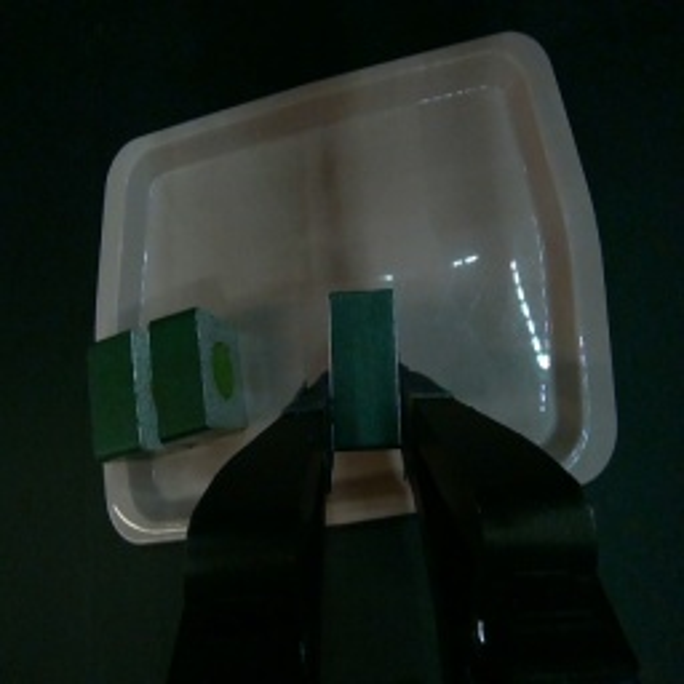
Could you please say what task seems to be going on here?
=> The gripper seems to be picking up or placing green blocks at a pale tray.
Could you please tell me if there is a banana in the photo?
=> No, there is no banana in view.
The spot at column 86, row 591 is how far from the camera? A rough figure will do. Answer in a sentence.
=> The spot at column 86, row 591 sits 20 cm from the camera.
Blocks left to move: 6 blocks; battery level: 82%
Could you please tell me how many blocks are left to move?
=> 6 blocks
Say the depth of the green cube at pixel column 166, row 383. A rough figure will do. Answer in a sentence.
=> The green cube at pixel column 166, row 383 has a depth from the camera of 17 cm.
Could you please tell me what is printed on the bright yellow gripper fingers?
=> The gripper fingers are actually black, not bright yellow, and no printing can be made out on them.
